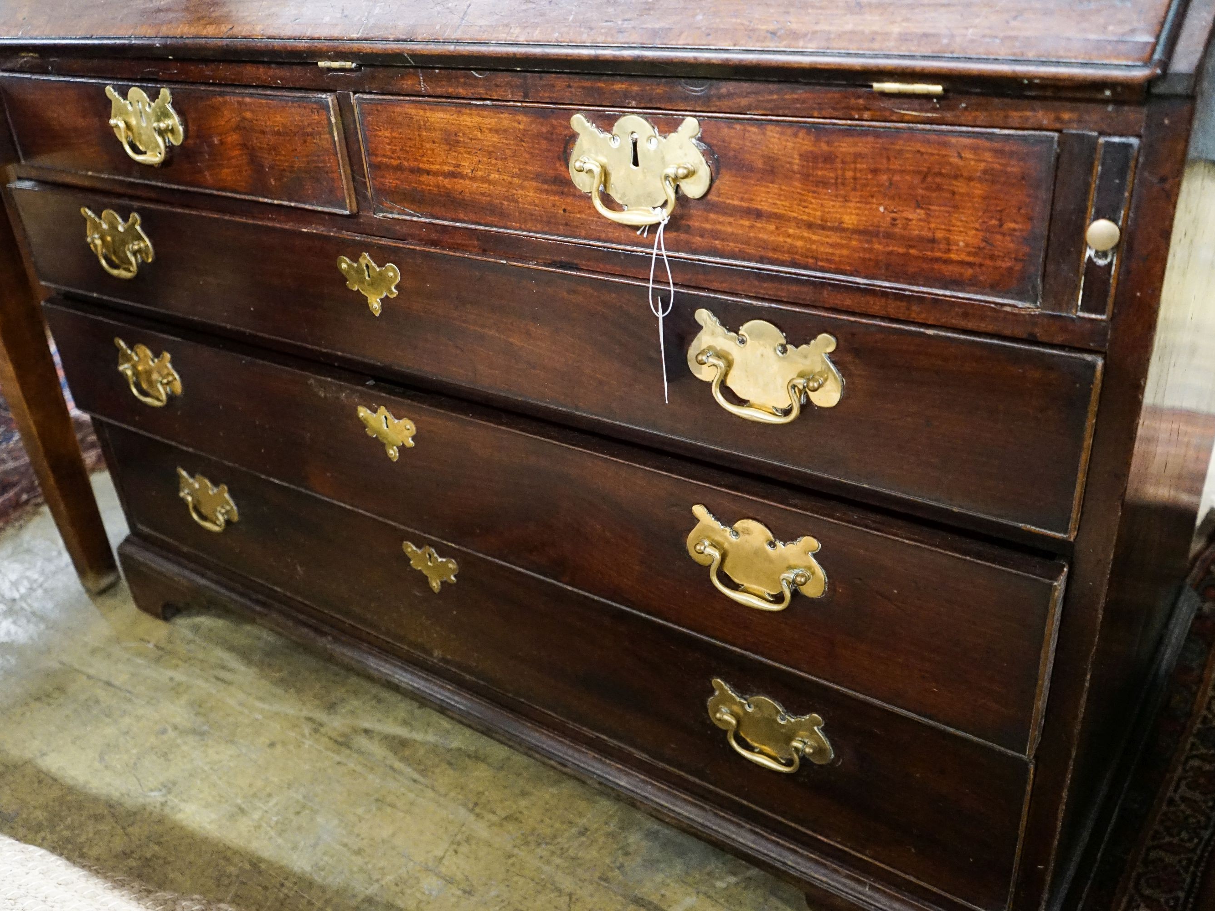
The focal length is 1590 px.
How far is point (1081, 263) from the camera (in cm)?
101.2
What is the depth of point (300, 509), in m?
1.637
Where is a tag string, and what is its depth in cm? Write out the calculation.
Location: (660, 305)
Opposite edges: (663, 215), (664, 403)
Size in pixels = √((664 − 663)² + (403 − 215)²) = 188 px
True size ≈ 14.1 cm
Distance from the camera = focal length × true size / size in pixels = 1590 × 14.1 / 188 = 119.2 cm
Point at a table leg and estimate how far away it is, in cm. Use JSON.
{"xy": [22, 361], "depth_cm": 181.2}
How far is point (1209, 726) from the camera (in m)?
1.609
